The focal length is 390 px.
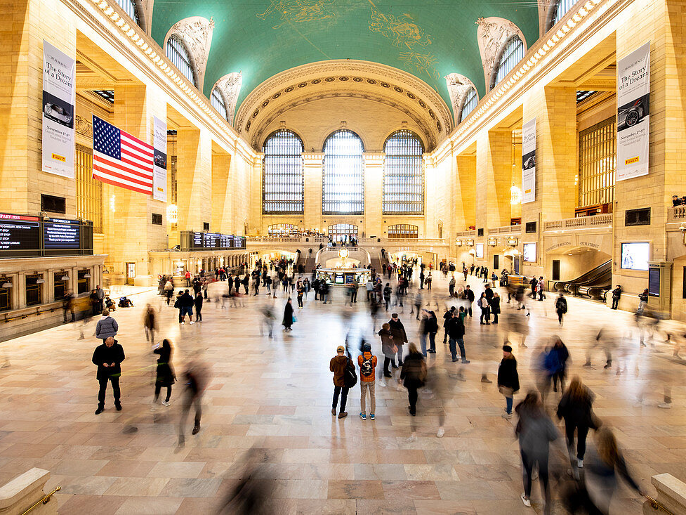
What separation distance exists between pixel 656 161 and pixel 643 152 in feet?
2.02

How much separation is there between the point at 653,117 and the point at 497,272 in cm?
1637

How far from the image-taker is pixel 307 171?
49776mm

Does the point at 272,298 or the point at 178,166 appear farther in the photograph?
the point at 178,166

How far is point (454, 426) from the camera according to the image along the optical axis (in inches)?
213

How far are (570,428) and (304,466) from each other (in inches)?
123

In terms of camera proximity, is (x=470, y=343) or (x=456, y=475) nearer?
(x=456, y=475)

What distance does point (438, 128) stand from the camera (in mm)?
45146

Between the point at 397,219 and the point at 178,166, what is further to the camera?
the point at 397,219

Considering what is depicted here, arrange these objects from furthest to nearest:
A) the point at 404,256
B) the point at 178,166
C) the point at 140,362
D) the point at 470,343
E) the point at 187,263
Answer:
the point at 404,256 → the point at 178,166 → the point at 187,263 → the point at 470,343 → the point at 140,362

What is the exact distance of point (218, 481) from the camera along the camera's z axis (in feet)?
13.7

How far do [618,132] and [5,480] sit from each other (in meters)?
20.8

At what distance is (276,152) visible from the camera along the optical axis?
51.0m

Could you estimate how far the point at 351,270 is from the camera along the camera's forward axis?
21.6 metres

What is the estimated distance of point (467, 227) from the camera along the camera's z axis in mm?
38383

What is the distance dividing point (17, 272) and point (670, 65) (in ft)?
74.7

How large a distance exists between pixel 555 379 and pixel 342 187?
4675cm

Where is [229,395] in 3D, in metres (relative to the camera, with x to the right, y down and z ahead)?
(-1.91, 2.33, 6.53)

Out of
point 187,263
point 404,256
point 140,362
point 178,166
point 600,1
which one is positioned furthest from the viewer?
point 404,256

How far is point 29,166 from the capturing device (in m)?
13.6

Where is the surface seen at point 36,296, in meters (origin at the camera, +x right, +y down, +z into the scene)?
(-9.35, 1.20, 11.90)

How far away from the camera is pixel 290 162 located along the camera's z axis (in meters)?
51.1

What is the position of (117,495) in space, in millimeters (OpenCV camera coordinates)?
(-2290, 2419, 3956)
